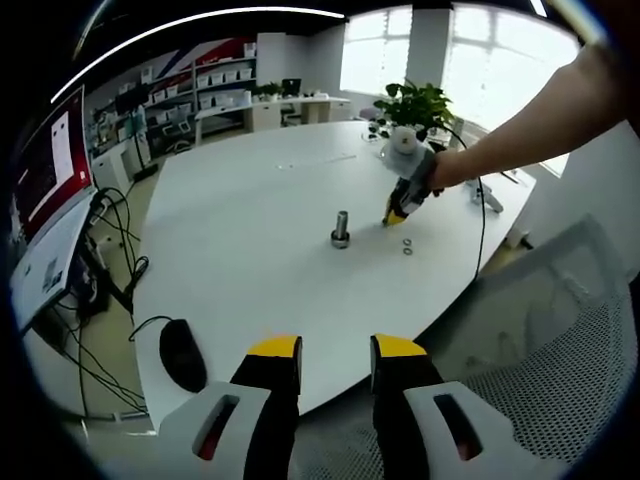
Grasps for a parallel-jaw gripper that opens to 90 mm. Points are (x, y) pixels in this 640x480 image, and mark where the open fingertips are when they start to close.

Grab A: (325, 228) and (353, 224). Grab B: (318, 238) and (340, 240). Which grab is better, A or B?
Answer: A

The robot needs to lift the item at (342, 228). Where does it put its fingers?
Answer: [[325, 223], [357, 234]]

